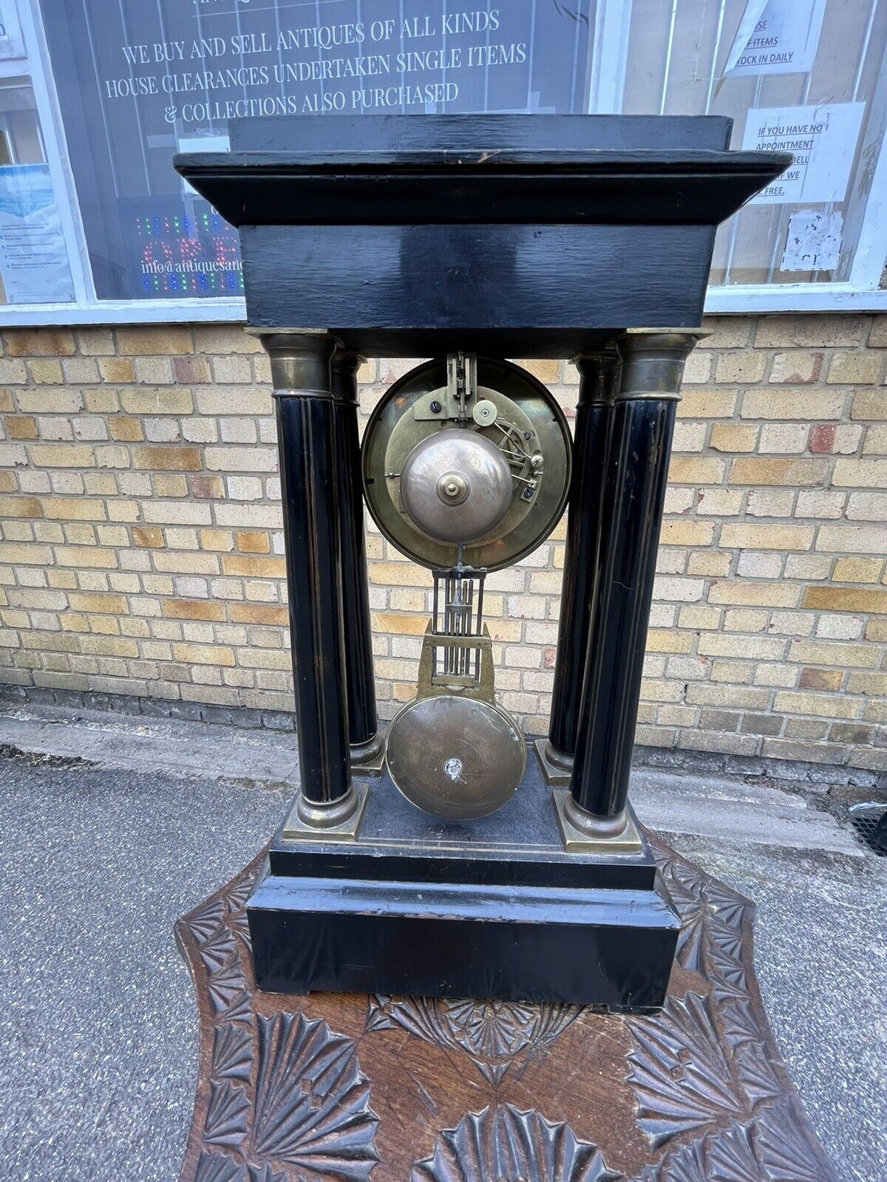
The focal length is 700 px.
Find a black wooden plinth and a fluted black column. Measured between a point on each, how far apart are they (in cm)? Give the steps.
Black wooden plinth: at (464, 911), depth ~ 39.5 cm
Fluted black column: at (624, 577), depth ~ 36.3 cm
Gap in the image plane ~ 20.6 cm
Depth gap = 39.5 - 36.3 = 3.2 cm
Distance = sqrt(gap in the image plane**2 + depth gap**2) = sqrt(20.6**2 + 3.2**2) = 20.8 cm
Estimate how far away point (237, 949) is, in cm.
44.1
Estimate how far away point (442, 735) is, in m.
0.389
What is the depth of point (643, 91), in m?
0.549
